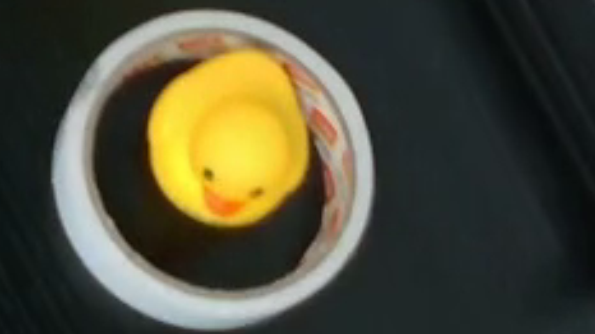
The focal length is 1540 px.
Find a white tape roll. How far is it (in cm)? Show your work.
Pixel: (205, 31)
Edge pixels: (54, 169), (371, 169)
Span in the image = 371 - 54 = 317 px
Physical span ≈ 9.6 cm
Depth = focal length × physical span / span in the image = 1540 × 9.6 / 317 = 46.6 cm
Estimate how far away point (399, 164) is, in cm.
49.2
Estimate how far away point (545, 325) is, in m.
0.494
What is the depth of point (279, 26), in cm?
49.0
